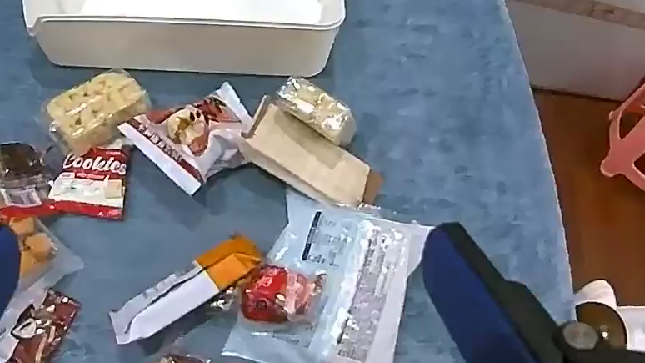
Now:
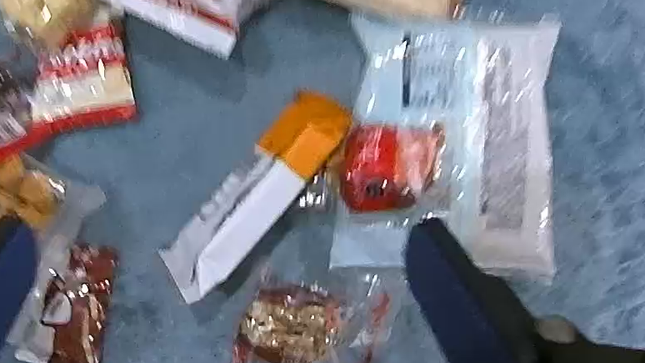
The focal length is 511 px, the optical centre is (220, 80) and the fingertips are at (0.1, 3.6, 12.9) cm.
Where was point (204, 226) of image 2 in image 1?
[144, 299]
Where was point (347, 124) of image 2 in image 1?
[258, 261]
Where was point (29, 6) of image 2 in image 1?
[69, 120]
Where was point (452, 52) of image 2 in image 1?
[347, 231]
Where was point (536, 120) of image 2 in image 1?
[396, 290]
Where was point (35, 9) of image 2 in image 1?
[72, 123]
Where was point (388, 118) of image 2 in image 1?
[289, 264]
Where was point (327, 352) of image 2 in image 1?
out of view
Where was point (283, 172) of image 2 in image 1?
[206, 279]
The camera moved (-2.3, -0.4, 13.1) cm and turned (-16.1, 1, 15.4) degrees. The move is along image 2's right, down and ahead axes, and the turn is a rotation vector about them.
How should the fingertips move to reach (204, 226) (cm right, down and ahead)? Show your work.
Match in image 1: (144, 299)
Lens distortion: too large to triangulate
Depth by eye ≈ 25.5 cm
Right of the camera ≈ -0.8 cm
Down from the camera ≈ 7.5 cm
From the fingertips = (right, down, depth) - fingertips = (-0.8, 7.5, 25.5) - (0.1, 3.6, 12.9) = (-0.9, 3.9, 12.6) cm
Is that point where the fingertips would close? no
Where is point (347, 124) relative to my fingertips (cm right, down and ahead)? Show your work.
Match in image 1: (258, 261)
Lens distortion: small
Without the rotation = (258, 261) rotated by (16.1, -1, -15.4) degrees = (273, 98)
Parallax in x = 273 - 347 = -74 px
Pixels from centre = 273 - 220 = 53 px
Depth = (focal length * move right - pixels from centre * move ahead) / parallax = (511 * (-2.3) - 53 * 13.1) / (-74) = (-1175.3 - 694.3) / (-74) = -1869.6 / (-74) = 25.3 cm
Right of the camera = (x - centre x) * depth / focal length = (347 - 220) * 25.3 / 511 = 6.3 cm
Down from the camera = (y - centre y) * depth / focal length = (124 - 80) * 25.3 / 511 = 2.2 cm
From the fingertips = (right, down, depth) - fingertips = (6.3, 2.2, 25.3) - (0.1, 3.6, 12.9) = (6.2, -1.4, 12.4) cm
Is that point where the fingertips would close? no
